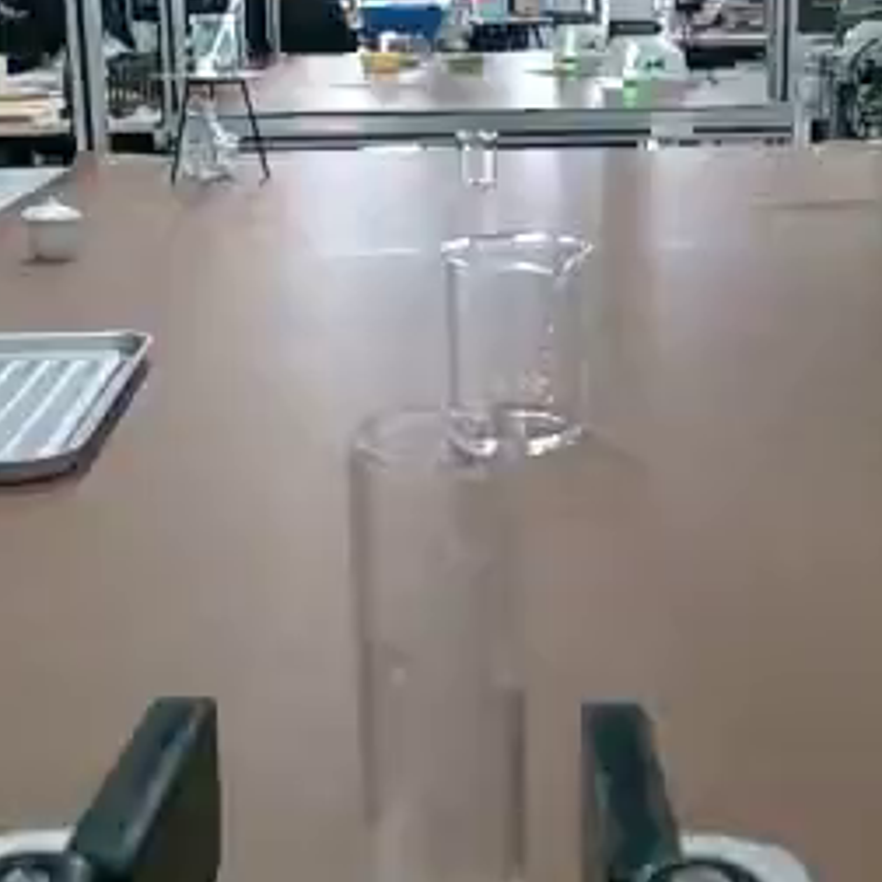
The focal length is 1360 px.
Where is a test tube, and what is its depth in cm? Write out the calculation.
Position in the image: (435, 523)
Edges: (365, 777), (523, 777)
Span in pixels = 523 − 365 = 158 px
Physical span ≈ 1.6 cm
Distance from the camera = focal length × physical span / span in pixels = 1360 × 1.6 / 158 = 13.8 cm
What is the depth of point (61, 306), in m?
1.01
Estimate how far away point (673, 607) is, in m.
0.50
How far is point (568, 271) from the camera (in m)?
0.68
